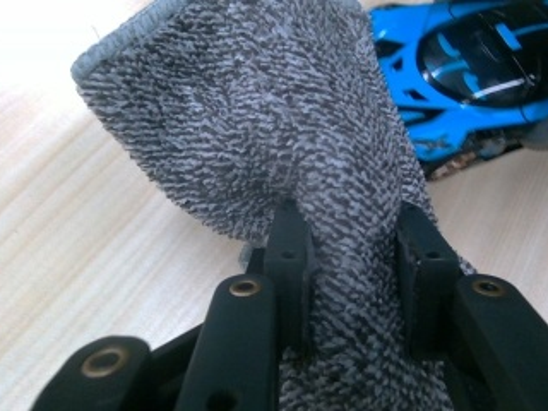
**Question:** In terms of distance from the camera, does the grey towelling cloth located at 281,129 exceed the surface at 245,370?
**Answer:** Yes.

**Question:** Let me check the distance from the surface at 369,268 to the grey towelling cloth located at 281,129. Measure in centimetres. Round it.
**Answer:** 4 cm.

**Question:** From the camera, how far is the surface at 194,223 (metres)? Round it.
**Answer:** 0.18 m.

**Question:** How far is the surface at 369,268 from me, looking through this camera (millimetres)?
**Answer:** 84 mm.

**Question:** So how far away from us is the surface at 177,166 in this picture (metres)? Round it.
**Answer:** 0.11 m.

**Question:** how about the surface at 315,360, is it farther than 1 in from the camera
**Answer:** Yes.

